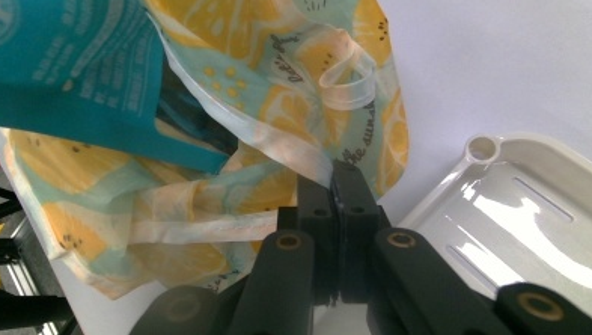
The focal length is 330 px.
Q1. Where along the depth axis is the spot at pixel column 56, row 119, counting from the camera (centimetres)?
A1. Approx. 7.4 centimetres

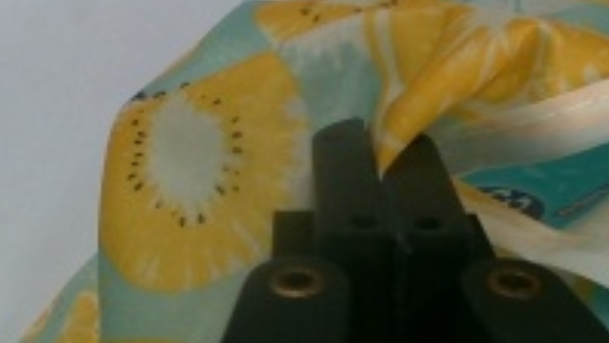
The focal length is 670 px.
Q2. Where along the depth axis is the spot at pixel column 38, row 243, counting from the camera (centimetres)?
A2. Approx. 30.7 centimetres

